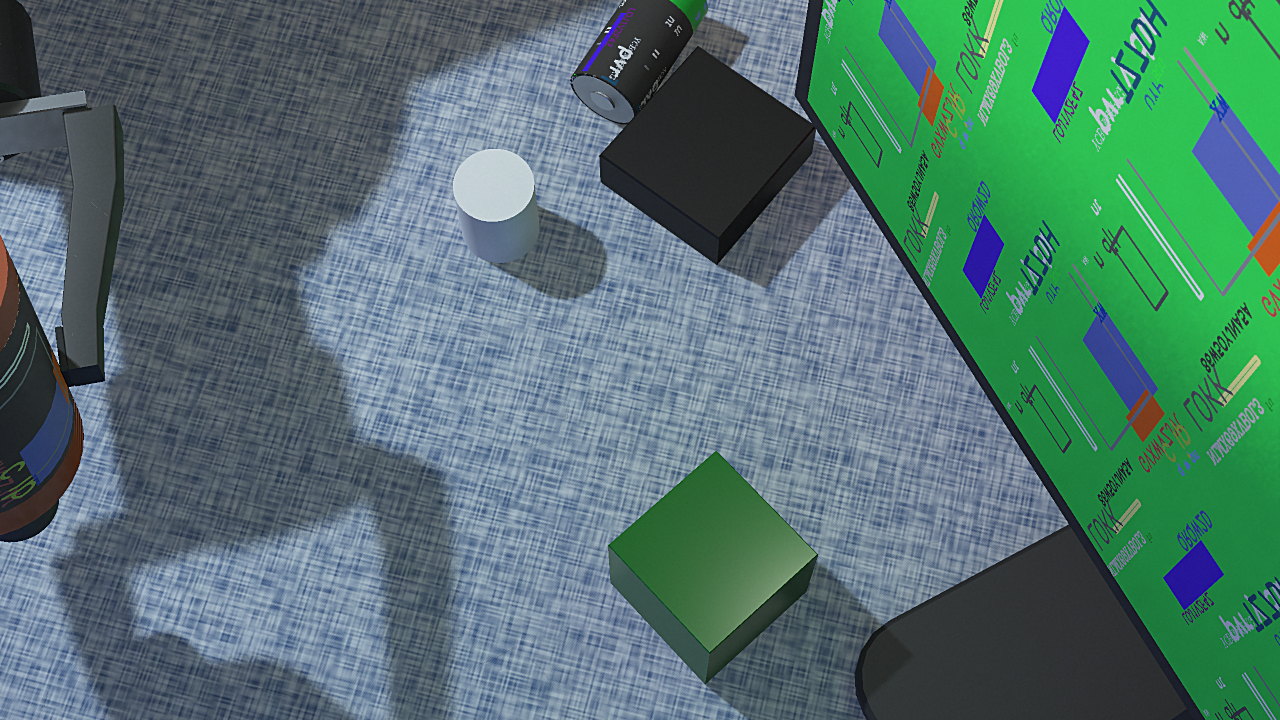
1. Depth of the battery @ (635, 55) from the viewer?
around 77.0cm
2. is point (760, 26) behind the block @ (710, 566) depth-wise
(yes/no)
yes
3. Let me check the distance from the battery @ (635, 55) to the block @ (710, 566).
around 22.7cm
